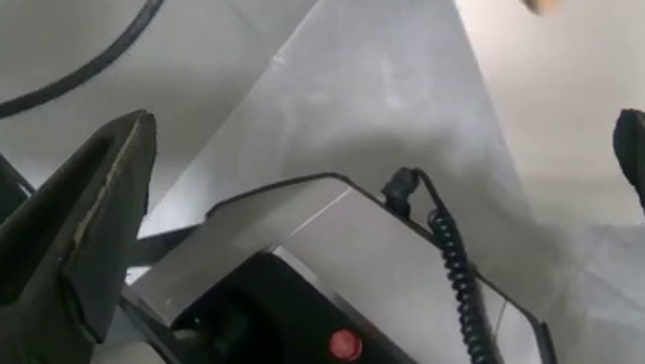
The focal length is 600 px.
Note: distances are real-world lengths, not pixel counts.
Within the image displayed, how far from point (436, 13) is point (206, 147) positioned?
0.435 metres

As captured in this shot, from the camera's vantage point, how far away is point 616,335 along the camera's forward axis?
69.9 cm

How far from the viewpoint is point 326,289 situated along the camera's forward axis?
0.635 meters

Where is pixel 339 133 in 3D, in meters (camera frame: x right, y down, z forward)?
(0.026, -0.075, 0.916)

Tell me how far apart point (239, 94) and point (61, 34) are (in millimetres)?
326

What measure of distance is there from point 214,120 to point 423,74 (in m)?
0.353

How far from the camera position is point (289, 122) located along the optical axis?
0.961 meters

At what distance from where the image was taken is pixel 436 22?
2.940 feet

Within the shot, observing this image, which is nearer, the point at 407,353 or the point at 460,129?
the point at 407,353

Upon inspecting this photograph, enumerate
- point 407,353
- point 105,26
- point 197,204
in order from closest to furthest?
point 407,353 → point 105,26 → point 197,204

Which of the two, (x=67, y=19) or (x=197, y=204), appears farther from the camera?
(x=197, y=204)

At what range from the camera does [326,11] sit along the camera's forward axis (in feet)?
3.224

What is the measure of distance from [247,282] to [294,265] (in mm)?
54

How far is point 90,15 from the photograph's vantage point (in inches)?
29.33

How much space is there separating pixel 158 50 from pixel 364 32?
0.315m

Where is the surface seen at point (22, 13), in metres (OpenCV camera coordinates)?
(-0.343, -0.193, 0.694)

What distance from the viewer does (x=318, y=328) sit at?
0.623 meters

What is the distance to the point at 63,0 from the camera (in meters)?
0.712

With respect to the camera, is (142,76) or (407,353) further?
(142,76)

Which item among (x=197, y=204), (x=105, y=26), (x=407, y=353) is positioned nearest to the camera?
(x=407, y=353)

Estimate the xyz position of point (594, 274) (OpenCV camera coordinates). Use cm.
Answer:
(32.7, 11.1, 72.4)

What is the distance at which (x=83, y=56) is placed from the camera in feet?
2.550

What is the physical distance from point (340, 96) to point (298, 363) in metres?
0.446
